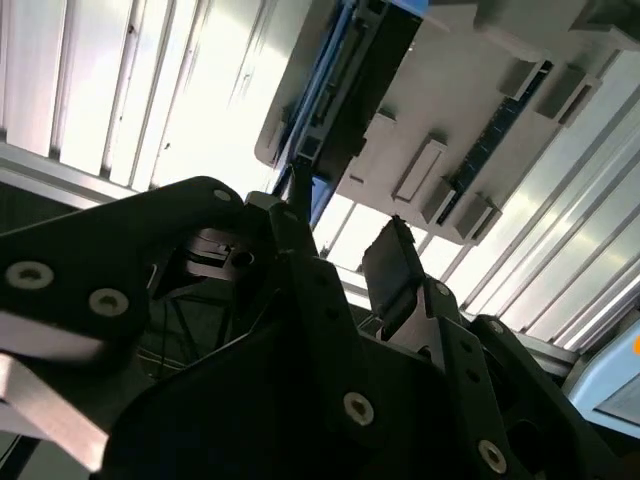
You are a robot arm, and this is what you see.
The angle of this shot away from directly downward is 31 deg.
